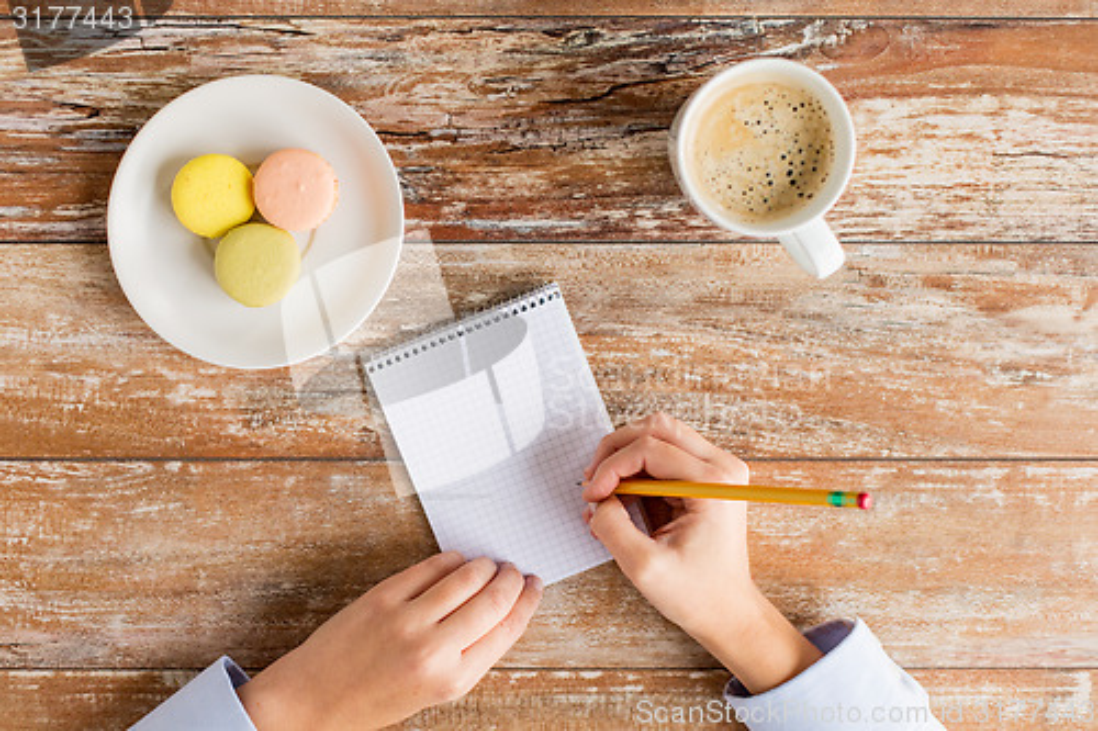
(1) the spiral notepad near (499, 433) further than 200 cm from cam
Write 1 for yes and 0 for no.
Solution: 0
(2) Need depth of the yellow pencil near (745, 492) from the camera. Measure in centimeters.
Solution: The yellow pencil near (745, 492) sits about 71.5 cm away.
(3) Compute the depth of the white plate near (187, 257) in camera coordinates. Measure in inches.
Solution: 30.6 in or so.
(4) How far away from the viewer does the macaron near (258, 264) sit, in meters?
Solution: 0.755 m.
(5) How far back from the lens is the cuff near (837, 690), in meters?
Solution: 0.786 m.
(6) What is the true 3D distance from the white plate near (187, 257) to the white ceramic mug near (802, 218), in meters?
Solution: Somewhere around 0.330 m.
